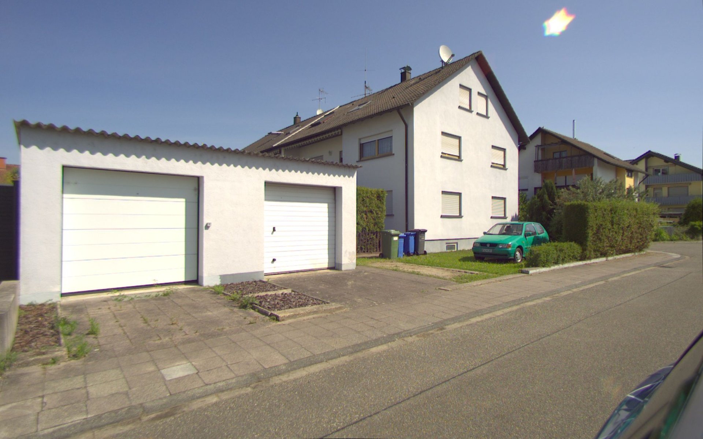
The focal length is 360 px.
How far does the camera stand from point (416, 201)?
16.3m

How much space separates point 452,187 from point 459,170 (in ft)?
3.50

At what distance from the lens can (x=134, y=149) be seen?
22.7ft

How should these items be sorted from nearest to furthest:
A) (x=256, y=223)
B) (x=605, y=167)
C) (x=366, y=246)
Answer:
(x=256, y=223) < (x=366, y=246) < (x=605, y=167)

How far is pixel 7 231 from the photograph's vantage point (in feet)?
20.6

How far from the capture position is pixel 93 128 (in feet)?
20.7

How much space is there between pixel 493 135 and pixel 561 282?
545 inches

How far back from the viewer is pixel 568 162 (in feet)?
118

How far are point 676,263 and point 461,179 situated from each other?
348 inches

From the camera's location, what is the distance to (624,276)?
9.90 meters

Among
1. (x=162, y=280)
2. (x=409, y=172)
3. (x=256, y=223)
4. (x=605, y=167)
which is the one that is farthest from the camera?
(x=605, y=167)

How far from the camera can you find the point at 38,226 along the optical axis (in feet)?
19.8

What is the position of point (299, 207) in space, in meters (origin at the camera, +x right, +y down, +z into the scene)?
(-1.25, -0.21, 9.60)

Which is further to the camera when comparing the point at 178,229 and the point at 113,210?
the point at 178,229

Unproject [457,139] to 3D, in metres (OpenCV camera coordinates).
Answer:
(5.68, -3.76, 18.63)

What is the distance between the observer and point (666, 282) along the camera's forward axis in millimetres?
8851

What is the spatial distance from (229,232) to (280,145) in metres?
17.2

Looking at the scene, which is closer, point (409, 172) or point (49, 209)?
point (49, 209)

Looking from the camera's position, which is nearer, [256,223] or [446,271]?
[256,223]

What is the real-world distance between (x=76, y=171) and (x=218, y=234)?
9.00 feet

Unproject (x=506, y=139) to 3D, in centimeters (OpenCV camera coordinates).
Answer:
(954, -436, 2167)

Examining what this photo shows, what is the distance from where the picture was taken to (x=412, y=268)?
10.8 meters

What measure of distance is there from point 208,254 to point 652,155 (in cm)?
6319
